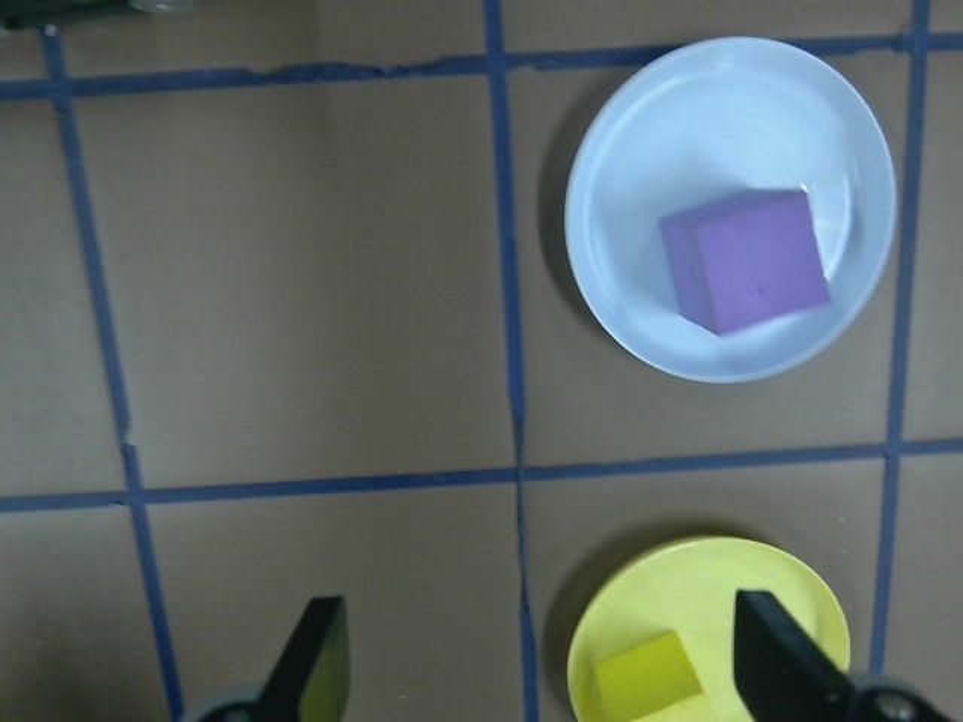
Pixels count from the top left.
If the yellow plate at <709, 602> were pushed sideways toward the image's nearest edge, would it go left or right?
Right
If the image were rotated by two quarter turns, would the yellow plate at <709, 602> sit on the right or left?
Left
